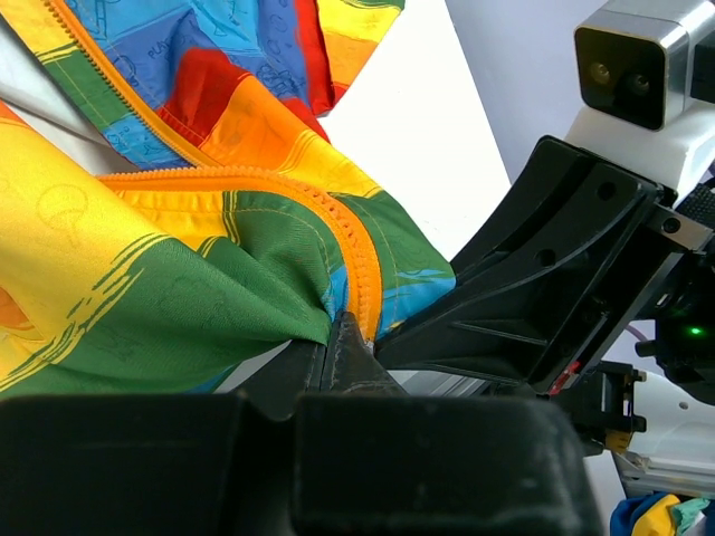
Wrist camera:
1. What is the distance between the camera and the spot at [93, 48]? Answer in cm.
27.3 cm.
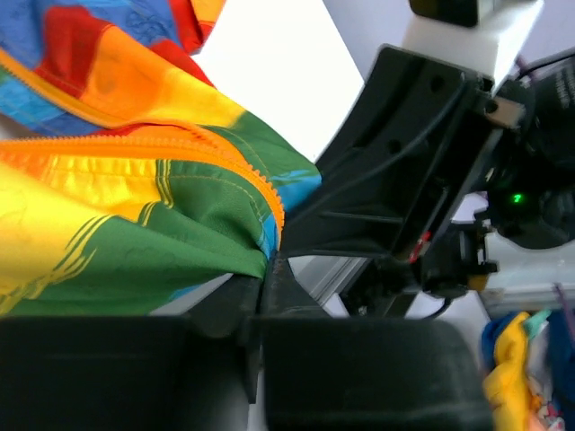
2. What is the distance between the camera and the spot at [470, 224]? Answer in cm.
40.7 cm.
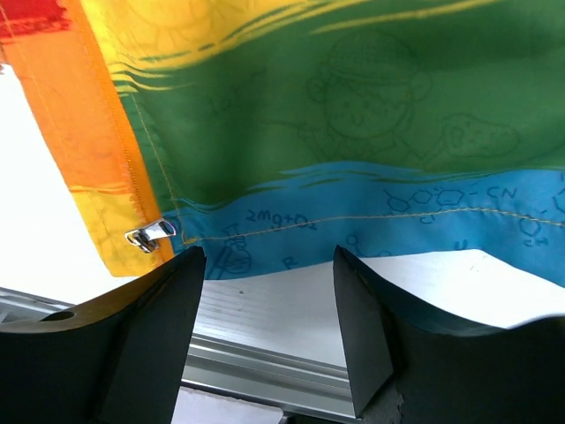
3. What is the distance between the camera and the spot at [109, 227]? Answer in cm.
15.3 cm.
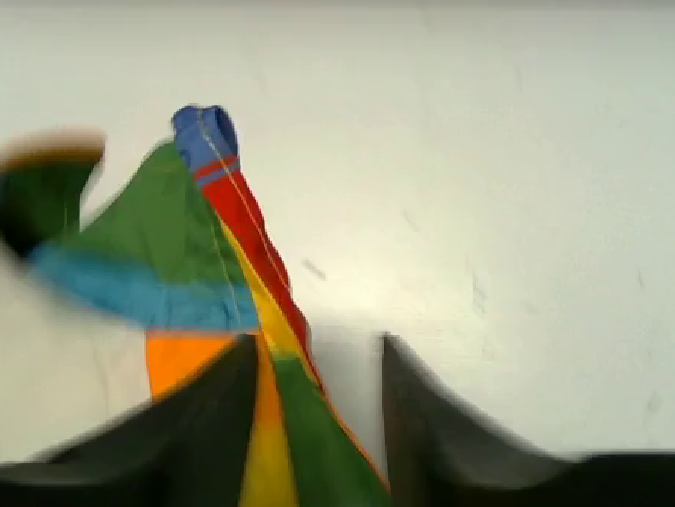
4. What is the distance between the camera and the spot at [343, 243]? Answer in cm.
42.7 cm.
